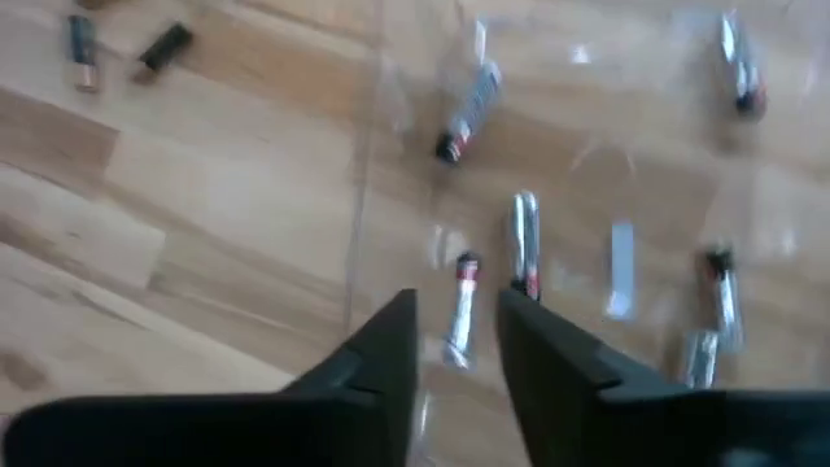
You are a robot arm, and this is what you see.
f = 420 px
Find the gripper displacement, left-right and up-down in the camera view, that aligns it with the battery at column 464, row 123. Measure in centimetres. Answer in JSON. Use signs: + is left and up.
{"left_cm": -1.0, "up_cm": 3.3}
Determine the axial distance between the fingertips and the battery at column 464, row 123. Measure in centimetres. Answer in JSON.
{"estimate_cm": 12.1}
